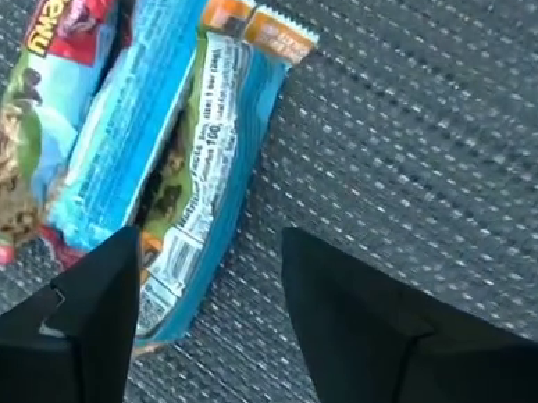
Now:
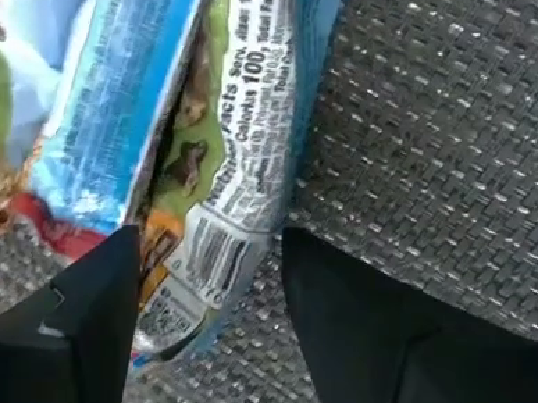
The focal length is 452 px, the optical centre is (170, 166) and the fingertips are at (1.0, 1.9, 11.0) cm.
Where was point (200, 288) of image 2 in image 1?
[171, 284]
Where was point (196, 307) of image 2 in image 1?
[168, 297]
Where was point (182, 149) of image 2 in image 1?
[166, 190]
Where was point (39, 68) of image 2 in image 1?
[63, 127]
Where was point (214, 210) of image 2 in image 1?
[183, 230]
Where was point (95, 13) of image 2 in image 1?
[109, 96]
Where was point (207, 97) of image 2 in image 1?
[184, 153]
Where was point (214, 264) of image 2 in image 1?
[182, 267]
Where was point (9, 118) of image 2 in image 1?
[37, 161]
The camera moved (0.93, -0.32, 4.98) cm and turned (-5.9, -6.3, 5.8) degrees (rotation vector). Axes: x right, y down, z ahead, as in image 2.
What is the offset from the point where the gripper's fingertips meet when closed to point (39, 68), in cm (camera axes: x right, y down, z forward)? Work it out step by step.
In image 1: (63, 127)
Lens distortion: small
With the camera's turn undone = (63, 127) rotated by (5.9, 6.3, -5.8) degrees = (108, 89)
Shift in x = 108 - 39 = 69 px
Pixels from centre = 108 - 170 = -62 px
Depth = (focal length · move right - pixels from centre · move ahead) / shift = (452 · 0.93 - (-62) · 4.98) / 69 = (420.36 - (-308.76)) / 69 = 729.12 / 69 = 10.6 cm
Right of the camera = (x - centre x) · depth / focal length = (39 - 170) · 10.6 / 452 = -3.1 cm
Down from the camera = (y - centre y) · depth / focal length = (68 - 166) · 10.6 / 452 = -2.3 cm
Offset = (right, down, depth) - fingertips = (-3.1, -2.3, 10.6) - (1.0, 1.9, 11.0) = (-4.1, -4.2, -0.4) cm
Would the fingertips close on that exact spot? no
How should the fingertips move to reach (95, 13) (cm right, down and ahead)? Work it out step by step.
In image 1: (109, 96)
Lens distortion: small
With the camera's turn undone = (109, 96) rotated by (5.9, 6.3, -5.8) degrees = (149, 52)
Shift in x = 149 - 95 = 54 px
Pixels from centre = 149 - 170 = -21 px
Depth = (focal length · move right - pixels from centre · move ahead) / shift = (452 · 0.93 - (-21) · 4.98) / 54 = (420.36 - (-104.58)) / 54 = 524.94 / 54 = 9.7 cm
Right of the camera = (x - centre x) · depth / focal length = (95 - 170) · 9.7 / 452 = -1.6 cm
Down from the camera = (y - centre y) · depth / focal length = (13 - 166) · 9.7 / 452 = -3.3 cm
Offset = (right, down, depth) - fingertips = (-1.6, -3.3, 9.7) - (1.0, 1.9, 11.0) = (-2.6, -5.2, -1.3) cm
Would the fingertips close on that exact spot? no
